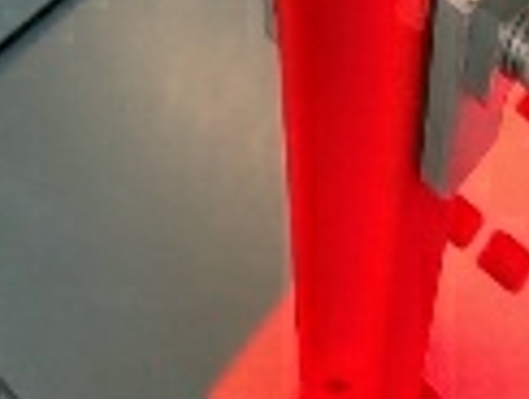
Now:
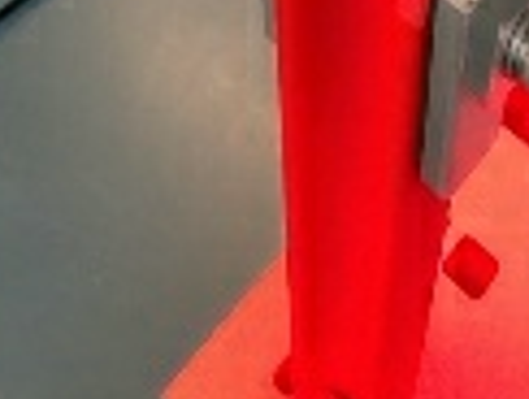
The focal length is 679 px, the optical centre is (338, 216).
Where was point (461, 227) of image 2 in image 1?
[494, 223]
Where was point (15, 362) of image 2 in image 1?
[52, 373]
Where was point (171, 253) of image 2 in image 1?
[202, 260]
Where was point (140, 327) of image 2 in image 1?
[176, 334]
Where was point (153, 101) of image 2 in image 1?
[178, 111]
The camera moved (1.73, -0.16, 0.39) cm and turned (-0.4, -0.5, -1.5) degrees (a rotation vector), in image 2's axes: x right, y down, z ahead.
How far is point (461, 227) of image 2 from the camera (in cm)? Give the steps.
In image 1: (494, 223)
Lens distortion: small
Corrected for the turn = (494, 223) rotated by (0.4, 0.5, 1.5) degrees = (500, 222)
Parallax in x = 500 - 461 = 39 px
Pixels from centre = 500 - 338 = 162 px
Depth = (focal length · move right - pixels from centre · move ahead) / parallax = (679 · 1.73 - 162 · 0.39) / 39 = (1174.67 - 63.18) / 39 = 1111.49 / 39 = 28.5 cm
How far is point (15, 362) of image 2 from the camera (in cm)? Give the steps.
In image 1: (52, 373)
Lens distortion: small, but non-square pixels can throw off triangulation
Depth by eye ≈ 30.1 cm
